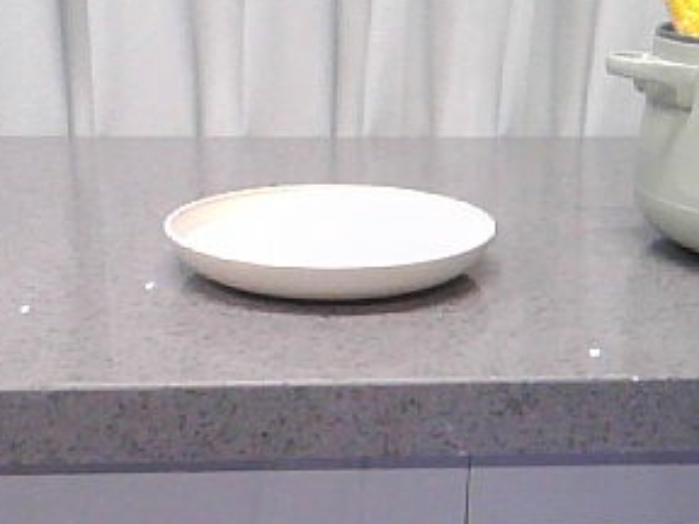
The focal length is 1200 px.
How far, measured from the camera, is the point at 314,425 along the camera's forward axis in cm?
55.7

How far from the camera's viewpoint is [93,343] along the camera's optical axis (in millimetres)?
603

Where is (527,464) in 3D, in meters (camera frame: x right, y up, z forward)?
(0.086, -0.098, 0.574)

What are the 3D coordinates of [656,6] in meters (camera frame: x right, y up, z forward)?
(0.290, 0.241, 1.151)

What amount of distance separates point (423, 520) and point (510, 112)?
0.656m

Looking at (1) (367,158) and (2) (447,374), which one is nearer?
(2) (447,374)

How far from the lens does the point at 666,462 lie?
1.891 feet

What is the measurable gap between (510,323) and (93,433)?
224mm

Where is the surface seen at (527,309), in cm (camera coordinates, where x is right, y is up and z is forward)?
(9.8, -2.6, 65.7)

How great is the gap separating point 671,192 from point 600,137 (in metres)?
0.468

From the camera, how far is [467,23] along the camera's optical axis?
1.158m

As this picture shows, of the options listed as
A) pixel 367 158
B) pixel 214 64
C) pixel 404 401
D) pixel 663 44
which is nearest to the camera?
pixel 404 401

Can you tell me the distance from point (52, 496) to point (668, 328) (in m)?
0.321

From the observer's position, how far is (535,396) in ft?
1.831

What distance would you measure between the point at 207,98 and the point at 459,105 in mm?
243

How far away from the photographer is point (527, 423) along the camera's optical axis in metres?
0.561

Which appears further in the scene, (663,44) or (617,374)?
(663,44)

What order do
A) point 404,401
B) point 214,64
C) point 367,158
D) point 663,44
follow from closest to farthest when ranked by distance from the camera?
1. point 404,401
2. point 663,44
3. point 367,158
4. point 214,64

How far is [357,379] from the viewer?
55.7 centimetres

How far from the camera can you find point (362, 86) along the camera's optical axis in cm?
116.2

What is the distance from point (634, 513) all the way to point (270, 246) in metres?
0.282

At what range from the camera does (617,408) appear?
0.561 m

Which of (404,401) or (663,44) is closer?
(404,401)
